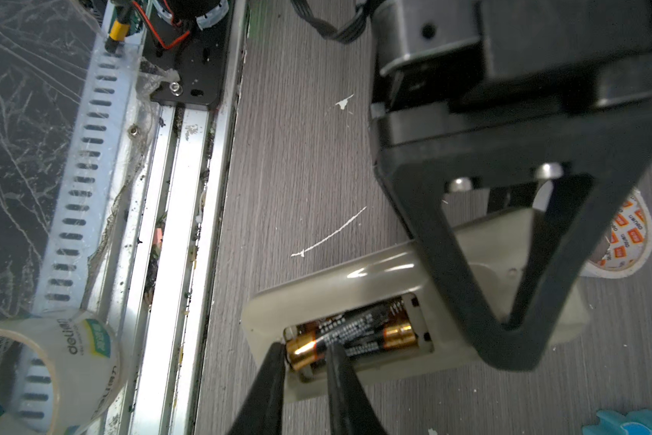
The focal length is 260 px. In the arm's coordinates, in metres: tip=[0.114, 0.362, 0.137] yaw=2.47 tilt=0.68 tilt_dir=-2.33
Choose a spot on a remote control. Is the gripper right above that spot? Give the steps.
Remote control: pixel (354, 278)
Spot straight below the gripper: (303, 346)
Gap right in the image ≈ 0.020 m
Gap up in the image ≈ 0.025 m
Image right, in the arm's axes = (cos(yaw), sin(yaw)) = (cos(2.47), sin(2.47)) = (-0.783, 0.622)
Image up, in the arm's axes = (-sin(yaw), cos(yaw)) = (-0.622, -0.783)
Move = gap right × image right + gap up × image up = 0.020 × (-0.783, 0.622) + 0.025 × (-0.622, -0.783) = (-0.031, -0.007) m
New position = tip + move = (0.114, 0.362) + (-0.031, -0.007) = (0.083, 0.355) m
Length of the move = √((-0.031)² + (-0.007)²) = 0.032 m
Lined up (within 0.02 m)? 0.032 ≥ 0.02, so no
